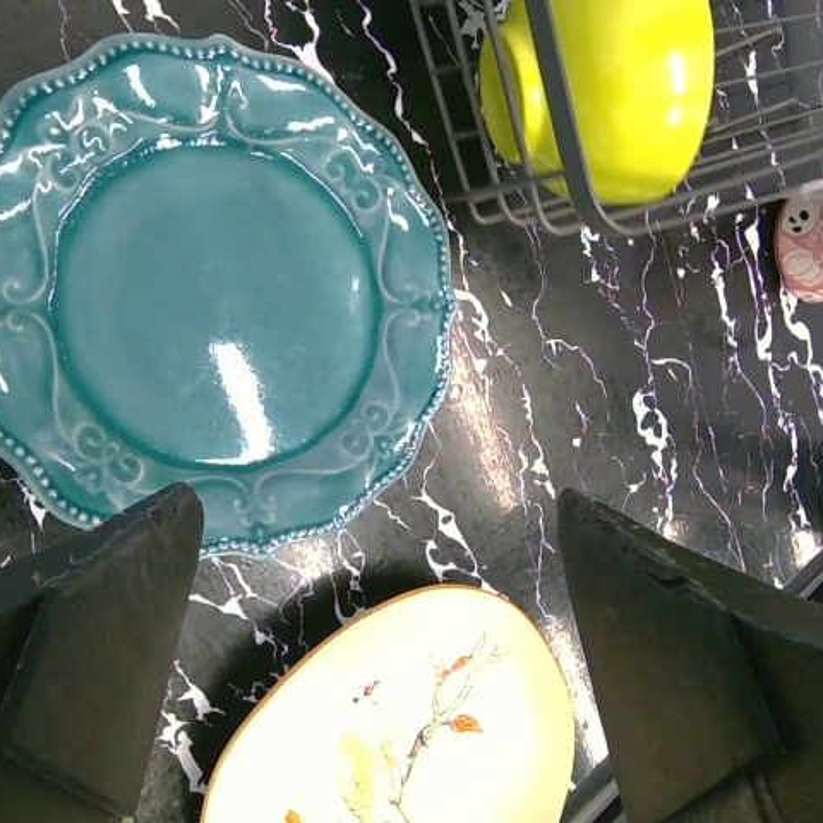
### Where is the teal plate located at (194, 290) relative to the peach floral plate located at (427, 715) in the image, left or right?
Left

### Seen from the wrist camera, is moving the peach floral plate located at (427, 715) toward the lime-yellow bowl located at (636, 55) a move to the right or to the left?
Right

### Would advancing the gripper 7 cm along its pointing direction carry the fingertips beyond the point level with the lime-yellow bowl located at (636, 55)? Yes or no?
No

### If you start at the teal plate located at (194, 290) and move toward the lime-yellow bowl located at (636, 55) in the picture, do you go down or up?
Up

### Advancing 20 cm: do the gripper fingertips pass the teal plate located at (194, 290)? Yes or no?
Yes

